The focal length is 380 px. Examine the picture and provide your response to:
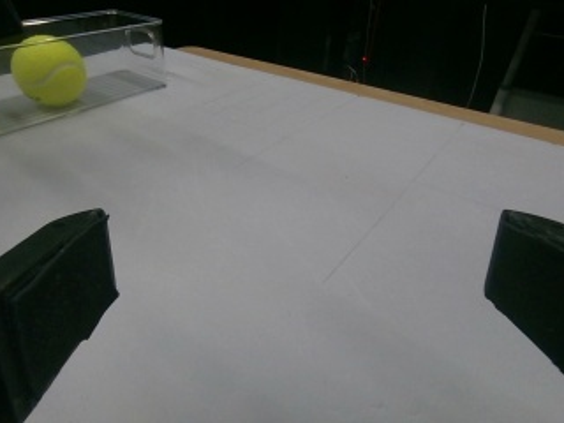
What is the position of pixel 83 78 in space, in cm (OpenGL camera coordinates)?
(-19.6, 13.2, -37.0)

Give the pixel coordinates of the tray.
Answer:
[117, 23]

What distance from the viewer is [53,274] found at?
0.06 metres

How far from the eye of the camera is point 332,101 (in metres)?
0.43

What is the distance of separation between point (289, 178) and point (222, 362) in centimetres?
15.9

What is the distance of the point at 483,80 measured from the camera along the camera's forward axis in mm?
1436

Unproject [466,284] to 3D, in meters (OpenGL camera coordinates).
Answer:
(0.100, -0.040, -0.211)

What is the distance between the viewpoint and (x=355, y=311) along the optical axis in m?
0.19

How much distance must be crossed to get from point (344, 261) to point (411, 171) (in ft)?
0.41

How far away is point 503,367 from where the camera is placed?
172 mm

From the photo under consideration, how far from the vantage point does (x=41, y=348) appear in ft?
0.20

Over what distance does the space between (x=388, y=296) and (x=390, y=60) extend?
1722mm

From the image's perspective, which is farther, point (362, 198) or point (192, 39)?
point (192, 39)

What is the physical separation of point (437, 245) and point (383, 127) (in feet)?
0.57

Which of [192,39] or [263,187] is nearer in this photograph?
[263,187]

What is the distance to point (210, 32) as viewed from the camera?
48.40 inches

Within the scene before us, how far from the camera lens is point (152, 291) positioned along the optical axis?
0.20 meters

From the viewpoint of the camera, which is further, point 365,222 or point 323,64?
point 323,64
